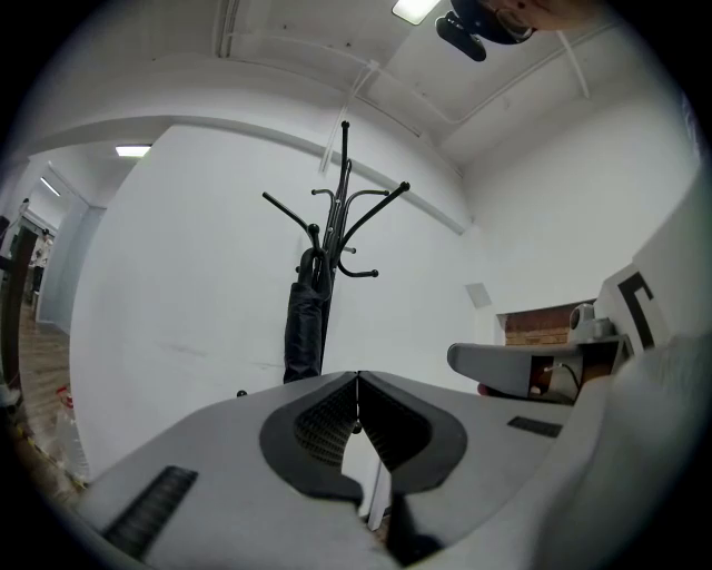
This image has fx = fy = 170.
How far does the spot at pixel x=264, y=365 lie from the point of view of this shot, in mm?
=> I'd say 541 millimeters.
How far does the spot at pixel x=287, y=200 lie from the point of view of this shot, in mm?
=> I'd say 735 millimeters.
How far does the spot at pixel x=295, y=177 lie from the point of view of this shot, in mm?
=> I'd say 783 millimeters.
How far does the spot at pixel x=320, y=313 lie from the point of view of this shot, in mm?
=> I'd say 312 millimeters.
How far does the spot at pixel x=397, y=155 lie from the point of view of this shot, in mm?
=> I'd say 1195 millimeters.
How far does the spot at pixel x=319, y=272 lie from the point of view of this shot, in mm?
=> I'd say 336 millimeters.
